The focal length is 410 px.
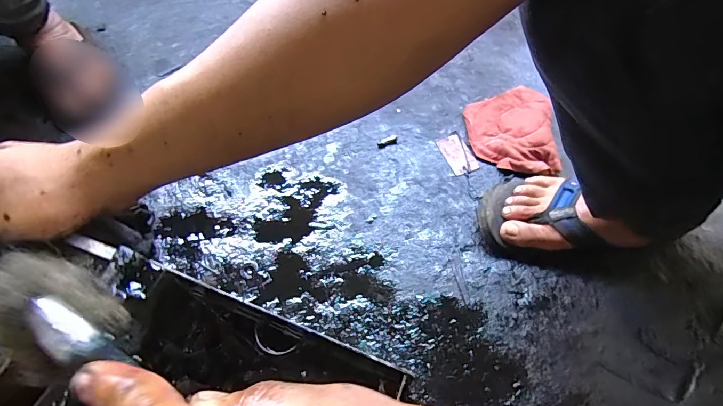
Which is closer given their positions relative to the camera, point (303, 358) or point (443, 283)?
point (303, 358)

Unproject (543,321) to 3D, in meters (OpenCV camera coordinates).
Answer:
(0.215, 0.140, 0.483)

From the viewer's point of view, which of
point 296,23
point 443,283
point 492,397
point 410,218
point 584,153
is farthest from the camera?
point 410,218

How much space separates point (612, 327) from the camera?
0.478 metres

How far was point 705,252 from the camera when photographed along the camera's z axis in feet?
1.718

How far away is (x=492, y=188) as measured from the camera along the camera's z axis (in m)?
0.572

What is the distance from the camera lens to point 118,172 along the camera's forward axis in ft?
0.784

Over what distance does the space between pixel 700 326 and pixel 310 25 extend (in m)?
0.550

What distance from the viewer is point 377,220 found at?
55.9 cm

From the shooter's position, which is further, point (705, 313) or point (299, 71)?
point (705, 313)

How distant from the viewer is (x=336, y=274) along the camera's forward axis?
0.517 meters

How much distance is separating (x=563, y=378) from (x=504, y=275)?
0.423ft

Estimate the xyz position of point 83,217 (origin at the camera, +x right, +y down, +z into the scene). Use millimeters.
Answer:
(-166, 9, 243)

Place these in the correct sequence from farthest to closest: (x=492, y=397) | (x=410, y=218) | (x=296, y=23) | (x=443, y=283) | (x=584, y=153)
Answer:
(x=410, y=218)
(x=443, y=283)
(x=492, y=397)
(x=584, y=153)
(x=296, y=23)

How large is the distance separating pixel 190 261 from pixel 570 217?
484mm

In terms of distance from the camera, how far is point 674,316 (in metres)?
0.481

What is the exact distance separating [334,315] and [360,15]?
0.368m

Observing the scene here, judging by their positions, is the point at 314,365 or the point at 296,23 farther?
the point at 314,365

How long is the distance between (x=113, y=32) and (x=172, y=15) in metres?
0.112

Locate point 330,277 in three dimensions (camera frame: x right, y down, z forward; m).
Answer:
(-0.039, 0.094, 0.515)

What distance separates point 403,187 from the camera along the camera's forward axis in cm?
58.5

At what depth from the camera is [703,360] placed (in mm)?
456
